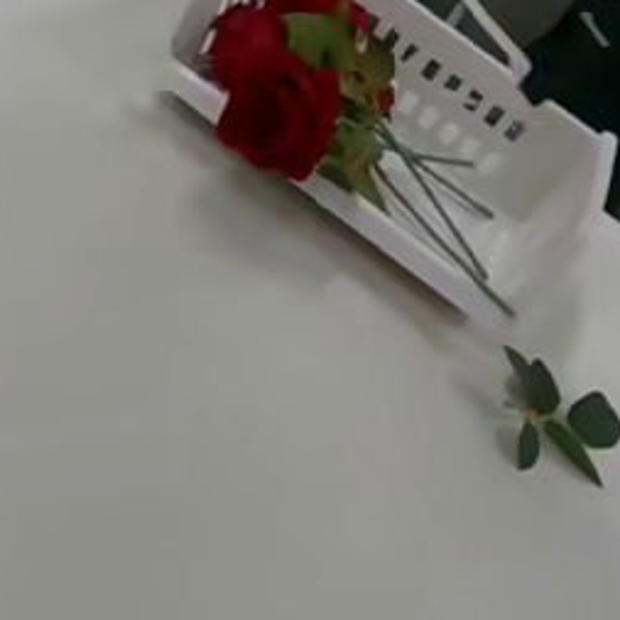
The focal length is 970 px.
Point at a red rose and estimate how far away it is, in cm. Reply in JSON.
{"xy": [283, 113], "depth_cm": 68.9}
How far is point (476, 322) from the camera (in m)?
0.774
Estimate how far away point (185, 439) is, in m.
0.528
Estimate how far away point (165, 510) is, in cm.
48.7
